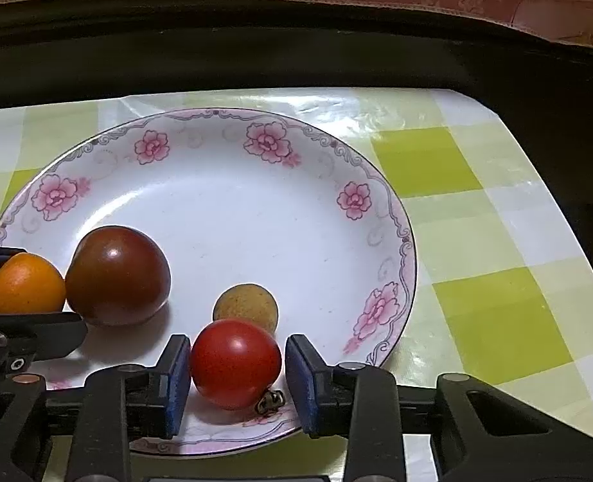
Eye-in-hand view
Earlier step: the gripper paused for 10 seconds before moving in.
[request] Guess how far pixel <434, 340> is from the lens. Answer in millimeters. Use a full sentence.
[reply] The depth at pixel <434, 340> is 195 mm.
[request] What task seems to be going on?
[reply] The gripper seems to be picking up or placing a small round fruit.
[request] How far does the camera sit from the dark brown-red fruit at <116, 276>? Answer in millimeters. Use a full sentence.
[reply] From where the picture was taken, the dark brown-red fruit at <116, 276> is about 163 mm away.
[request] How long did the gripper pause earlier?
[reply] 10 seconds
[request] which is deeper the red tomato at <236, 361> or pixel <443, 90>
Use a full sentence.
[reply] In this photo, of the red tomato at <236, 361> and pixel <443, 90>, the more distant one is pixel <443, 90>.
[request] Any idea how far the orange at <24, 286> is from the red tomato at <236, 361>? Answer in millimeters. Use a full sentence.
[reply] The Euclidean distance from the orange at <24, 286> to the red tomato at <236, 361> measures 81 mm.
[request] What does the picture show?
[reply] A black gripper is around a small red tomato on a white plate with pink flowers, with other round fruits nearby.
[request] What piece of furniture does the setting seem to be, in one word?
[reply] Table
